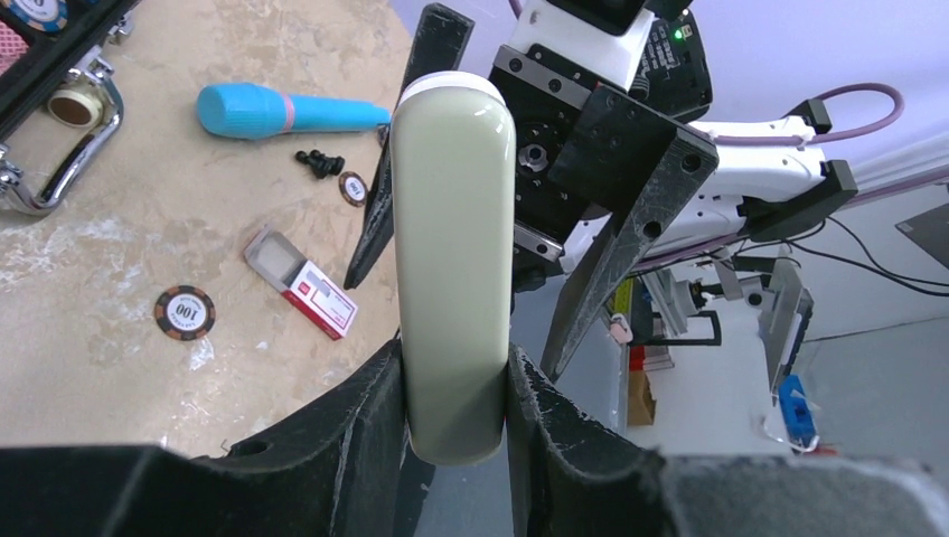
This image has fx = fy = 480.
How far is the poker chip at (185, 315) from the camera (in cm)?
34.0
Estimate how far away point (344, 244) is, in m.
0.486
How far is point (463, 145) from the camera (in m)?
0.103
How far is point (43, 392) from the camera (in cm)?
26.5
